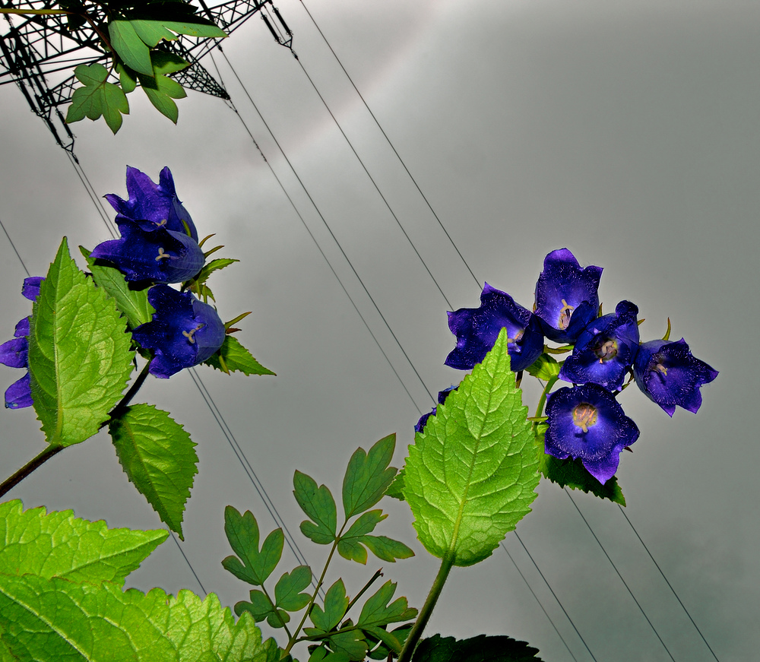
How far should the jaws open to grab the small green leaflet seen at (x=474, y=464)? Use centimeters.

3.7 cm.

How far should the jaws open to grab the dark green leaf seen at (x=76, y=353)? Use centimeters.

3.5 cm.

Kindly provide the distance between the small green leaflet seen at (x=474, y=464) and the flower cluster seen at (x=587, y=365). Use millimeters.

100 mm.

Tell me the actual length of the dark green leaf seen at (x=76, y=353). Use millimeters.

70 mm.

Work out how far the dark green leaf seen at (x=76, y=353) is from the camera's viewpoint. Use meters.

0.275 m.

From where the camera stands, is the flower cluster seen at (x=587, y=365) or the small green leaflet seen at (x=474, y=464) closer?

The small green leaflet.

